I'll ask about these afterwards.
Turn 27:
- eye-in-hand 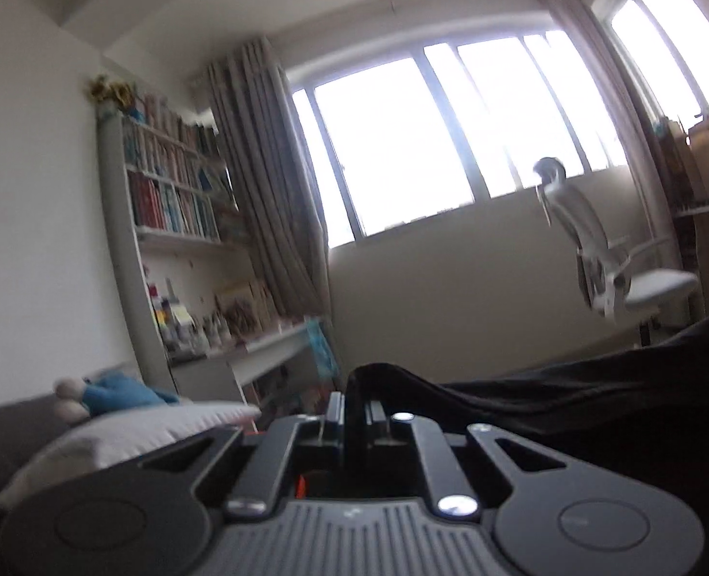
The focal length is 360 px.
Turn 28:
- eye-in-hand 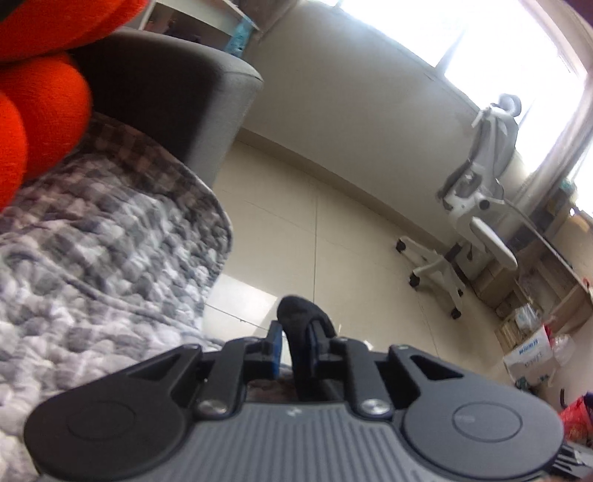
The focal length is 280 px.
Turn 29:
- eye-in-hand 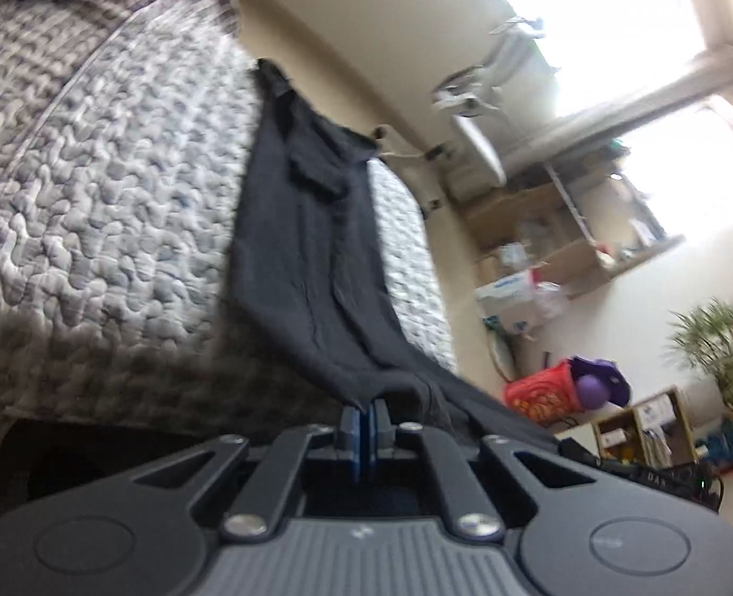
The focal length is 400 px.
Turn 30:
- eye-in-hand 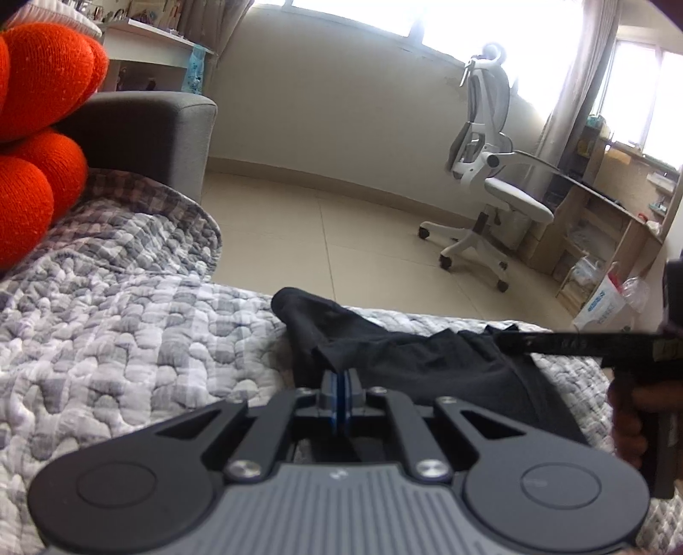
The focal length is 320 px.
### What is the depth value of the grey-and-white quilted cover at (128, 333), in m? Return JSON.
{"estimate_m": 0.16}

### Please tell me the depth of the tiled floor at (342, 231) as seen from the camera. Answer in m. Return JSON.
{"estimate_m": 1.47}

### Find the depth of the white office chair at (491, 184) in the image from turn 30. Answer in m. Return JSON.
{"estimate_m": 1.19}

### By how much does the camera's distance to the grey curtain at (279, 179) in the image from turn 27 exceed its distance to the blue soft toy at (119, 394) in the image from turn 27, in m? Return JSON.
{"estimate_m": 1.50}

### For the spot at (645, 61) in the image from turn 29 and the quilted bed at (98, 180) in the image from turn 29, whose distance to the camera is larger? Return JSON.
{"estimate": "spot at (645, 61) in the image from turn 29"}

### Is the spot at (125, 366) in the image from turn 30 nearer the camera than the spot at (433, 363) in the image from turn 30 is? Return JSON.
{"estimate": true}

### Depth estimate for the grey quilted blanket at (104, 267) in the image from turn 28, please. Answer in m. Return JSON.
{"estimate_m": 0.16}

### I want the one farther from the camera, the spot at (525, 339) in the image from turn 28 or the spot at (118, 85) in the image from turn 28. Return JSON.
{"estimate": "spot at (525, 339) in the image from turn 28"}

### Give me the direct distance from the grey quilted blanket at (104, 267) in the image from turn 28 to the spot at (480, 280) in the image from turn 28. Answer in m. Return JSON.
{"estimate_m": 2.31}

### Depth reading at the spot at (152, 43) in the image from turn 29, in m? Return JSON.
{"estimate_m": 0.36}

